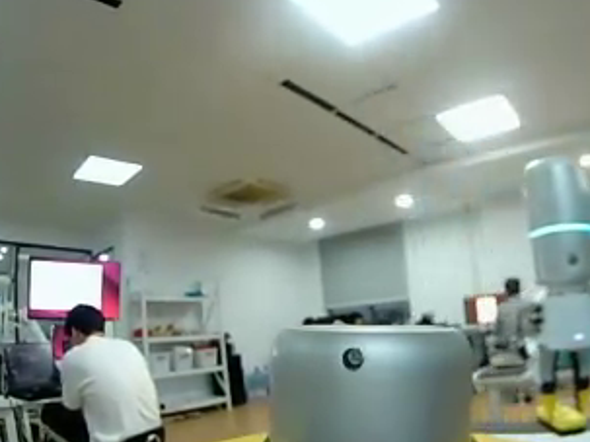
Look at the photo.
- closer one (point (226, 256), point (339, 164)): Point (339, 164).
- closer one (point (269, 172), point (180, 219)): Point (269, 172).
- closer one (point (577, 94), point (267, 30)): Point (267, 30).
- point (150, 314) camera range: 491 cm.
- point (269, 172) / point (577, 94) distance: 301 cm.
